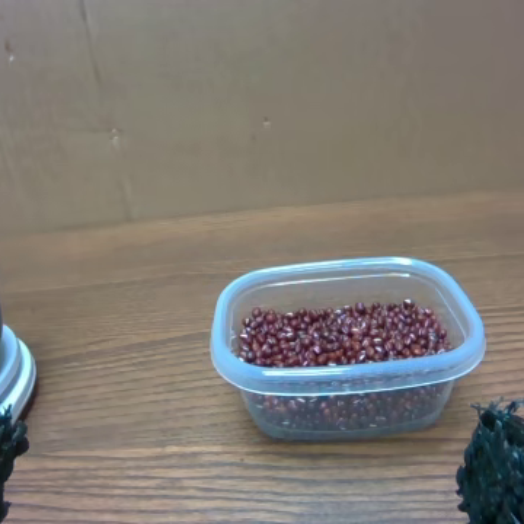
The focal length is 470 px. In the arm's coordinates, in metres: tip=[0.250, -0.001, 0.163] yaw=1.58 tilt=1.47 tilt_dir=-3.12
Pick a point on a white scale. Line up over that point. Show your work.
White scale: pixel (5, 387)
Going straight down, the gripper lands: below the image
Gap right in the image ≈ -0.187 m
Gap up in the image ≈ 0.175 m
Image right, in the arm's axes = (cos(yaw), sin(yaw)) = (cos(1.58), sin(1.58)) = (-0.009, 1.000)
Image up, in the arm's axes = (-sin(yaw), cos(yaw)) = (-1.000, -0.009)
Move = gap right × image right + gap up × image up = -0.187 × (-0.009, 1.000) + 0.175 × (-1.000, -0.009) = (-0.173, -0.189) m
Target = tip + move = (0.250, -0.001) + (-0.173, -0.189) = (0.077, -0.190) m
Length of the move = √((-0.173)² + (-0.189)²) = 0.256 m
Lined up to begin with (within 0.02 m)? 0.256 ≥ 0.02, so no
